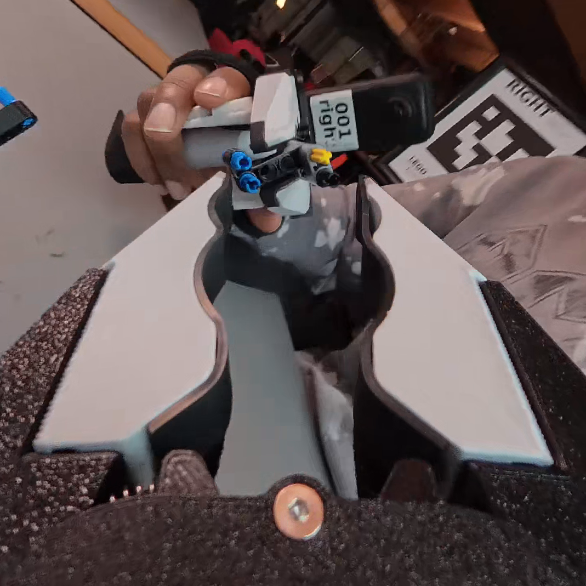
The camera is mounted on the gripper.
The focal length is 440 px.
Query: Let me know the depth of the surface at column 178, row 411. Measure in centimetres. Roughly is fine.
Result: Depth: 7 cm.
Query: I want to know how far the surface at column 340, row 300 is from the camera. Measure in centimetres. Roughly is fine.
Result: Roughly 51 cm.
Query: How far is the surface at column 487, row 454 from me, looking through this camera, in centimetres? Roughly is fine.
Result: Its depth is about 7 cm.
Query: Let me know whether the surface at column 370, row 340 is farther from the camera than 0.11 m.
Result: No
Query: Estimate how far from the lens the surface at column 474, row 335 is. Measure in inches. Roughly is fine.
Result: Somewhere near 3 in.
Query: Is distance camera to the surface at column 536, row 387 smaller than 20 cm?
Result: Yes
